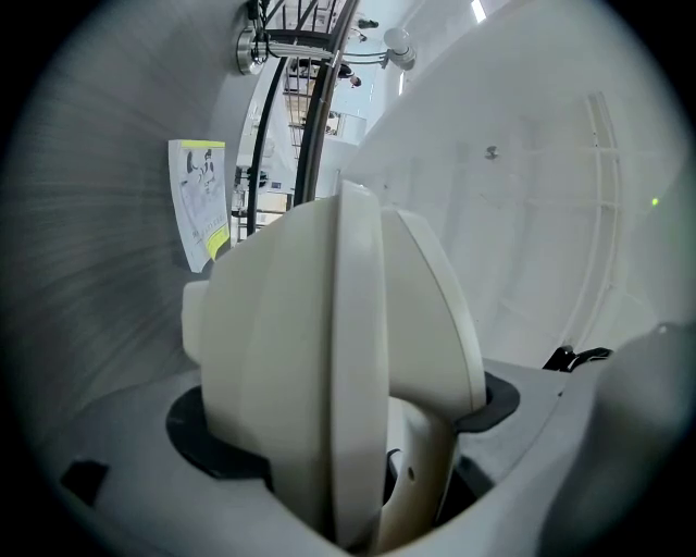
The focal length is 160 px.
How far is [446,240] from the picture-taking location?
3.03 metres

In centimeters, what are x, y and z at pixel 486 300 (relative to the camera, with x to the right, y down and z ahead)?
(219.1, 39.5, 215.1)

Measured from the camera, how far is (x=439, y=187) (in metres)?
3.06

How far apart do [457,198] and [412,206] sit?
4.484ft

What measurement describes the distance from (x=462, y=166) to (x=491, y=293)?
2.39m

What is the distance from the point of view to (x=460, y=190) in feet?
8.51

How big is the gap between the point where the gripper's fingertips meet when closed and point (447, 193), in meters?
3.88

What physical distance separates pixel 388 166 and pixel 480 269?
4.21 metres

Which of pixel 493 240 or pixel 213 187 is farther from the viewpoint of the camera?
pixel 493 240

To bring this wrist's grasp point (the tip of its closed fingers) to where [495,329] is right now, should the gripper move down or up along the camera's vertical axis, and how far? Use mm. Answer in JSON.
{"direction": "down", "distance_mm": 756}

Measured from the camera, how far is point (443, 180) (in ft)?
9.65

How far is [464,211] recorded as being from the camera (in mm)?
2565

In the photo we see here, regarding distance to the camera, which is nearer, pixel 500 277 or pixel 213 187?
pixel 213 187

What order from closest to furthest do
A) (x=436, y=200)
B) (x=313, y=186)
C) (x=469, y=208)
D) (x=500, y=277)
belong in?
(x=313, y=186) → (x=500, y=277) → (x=469, y=208) → (x=436, y=200)

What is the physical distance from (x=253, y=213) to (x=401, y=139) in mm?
4309

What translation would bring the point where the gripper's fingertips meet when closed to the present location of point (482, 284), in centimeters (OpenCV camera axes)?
(217.1, 8.5, 214.2)

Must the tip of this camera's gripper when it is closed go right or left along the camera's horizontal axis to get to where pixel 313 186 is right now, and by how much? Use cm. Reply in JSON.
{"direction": "left", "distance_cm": 14.0}

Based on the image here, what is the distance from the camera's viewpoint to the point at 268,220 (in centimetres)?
704.1

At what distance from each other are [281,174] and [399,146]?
5.37m

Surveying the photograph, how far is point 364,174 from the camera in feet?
18.48

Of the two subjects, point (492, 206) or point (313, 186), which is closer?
point (313, 186)

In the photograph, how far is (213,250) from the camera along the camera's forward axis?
1.121ft

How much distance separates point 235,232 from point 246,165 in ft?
9.65

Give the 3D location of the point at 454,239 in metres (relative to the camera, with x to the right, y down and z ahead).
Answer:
(2.050, -0.704, 2.847)

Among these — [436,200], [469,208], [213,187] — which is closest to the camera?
[213,187]

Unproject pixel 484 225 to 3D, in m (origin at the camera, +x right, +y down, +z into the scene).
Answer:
(2.252, -0.835, 2.212)

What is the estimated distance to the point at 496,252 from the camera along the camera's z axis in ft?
6.65
